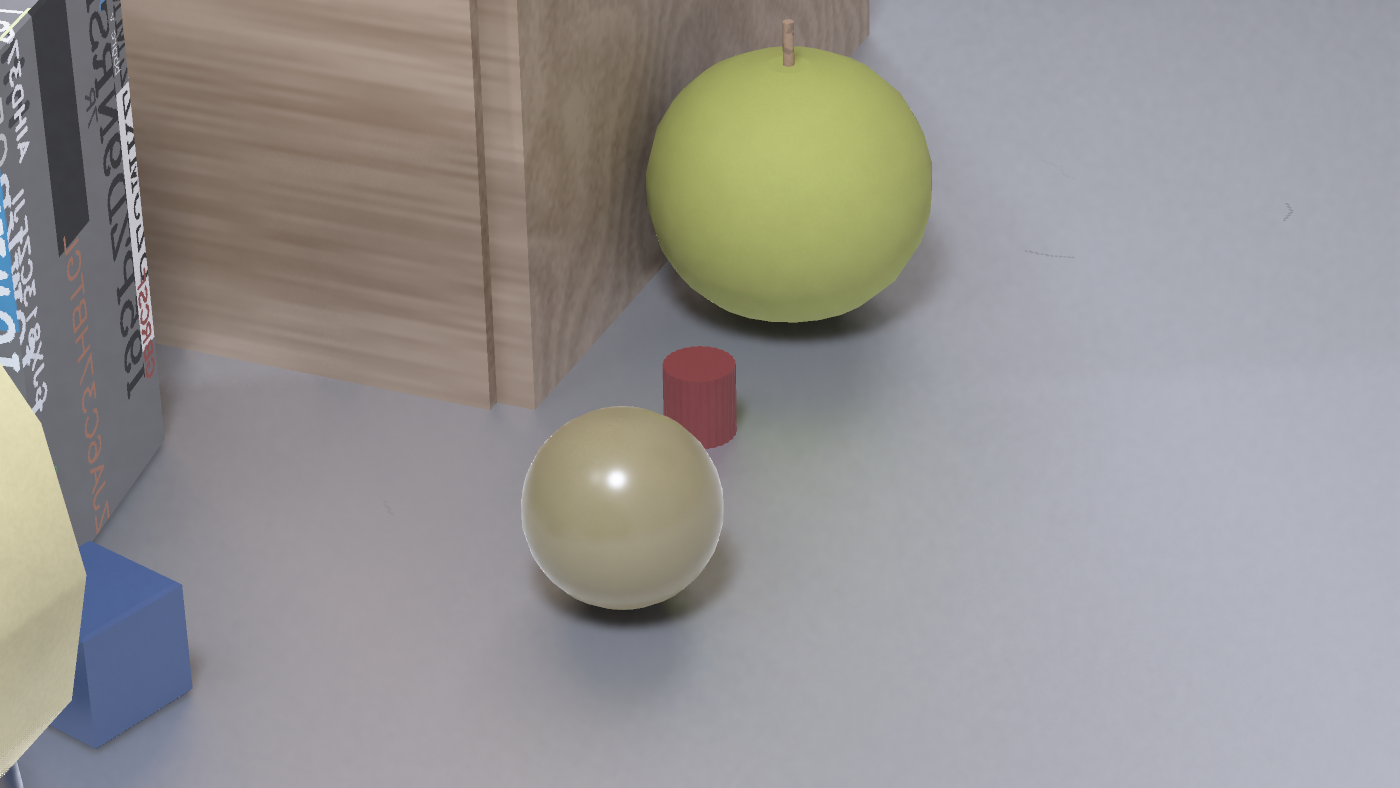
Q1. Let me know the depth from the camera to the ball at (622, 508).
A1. The distance from the camera to the ball at (622, 508) comes out to 29 inches.

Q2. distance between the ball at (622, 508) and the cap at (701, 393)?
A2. Between the ball at (622, 508) and the cap at (701, 393), the distance is 3 inches.

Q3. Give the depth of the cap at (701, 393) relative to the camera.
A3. The cap at (701, 393) sits 32 inches from the camera.

